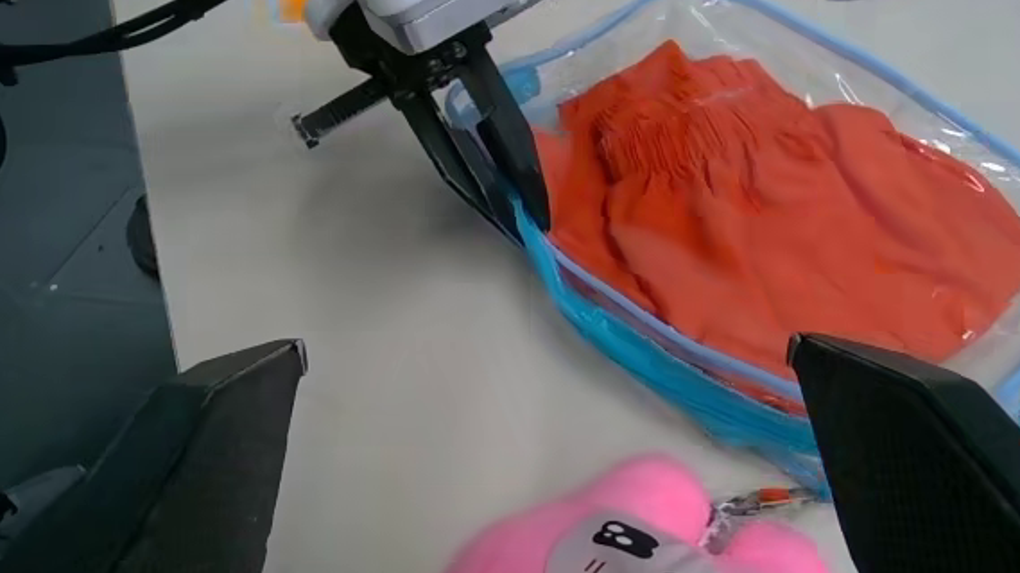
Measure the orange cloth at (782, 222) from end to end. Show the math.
Real size ≈ 19.8 cm
Endpoints: (575, 97), (970, 337)
Apparent size = √((970 − 575)² + (337 − 97)²) = 462 px
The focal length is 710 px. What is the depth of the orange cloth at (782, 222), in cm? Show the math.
Depth = focal length × real size / apparent size = 710 × 19.8 / 462 = 30.4 cm
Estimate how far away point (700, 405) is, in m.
0.242
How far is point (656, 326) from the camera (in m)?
0.255
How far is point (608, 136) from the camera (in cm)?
31.0
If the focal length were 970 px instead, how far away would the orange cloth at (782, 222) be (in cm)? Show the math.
Depth = focal length × real size / apparent size = 970 × 19.8 / 462 = 41.6 cm
